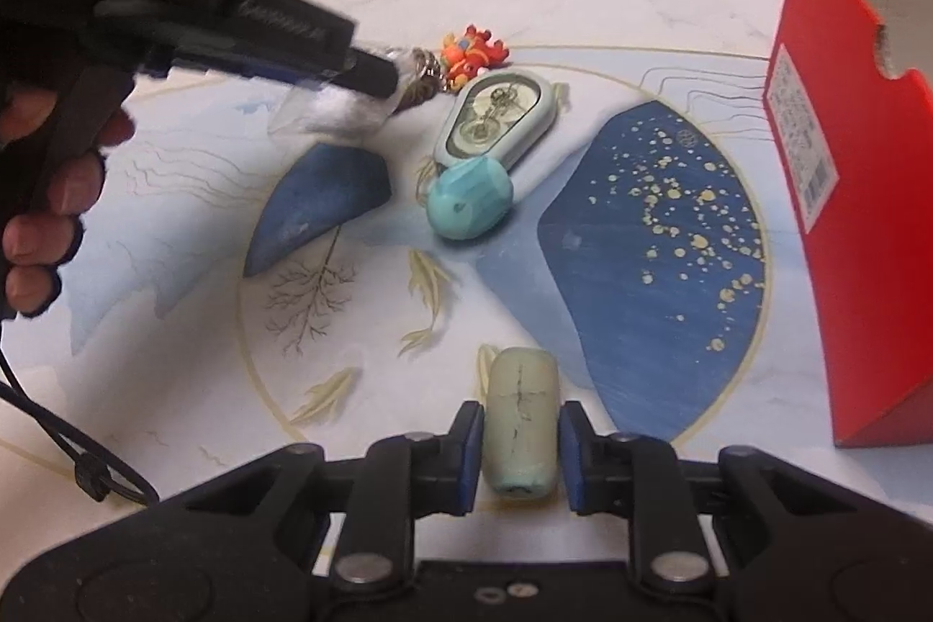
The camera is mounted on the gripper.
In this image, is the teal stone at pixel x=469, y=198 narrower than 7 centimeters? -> Yes.
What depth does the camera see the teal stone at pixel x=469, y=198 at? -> 22.2 centimeters.
